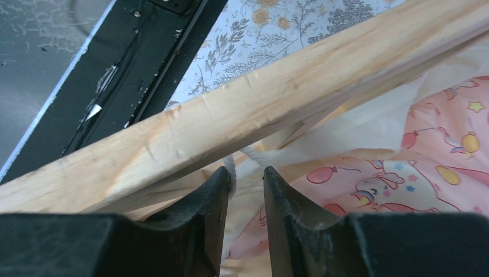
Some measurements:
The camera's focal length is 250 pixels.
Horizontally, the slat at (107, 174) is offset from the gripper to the left.
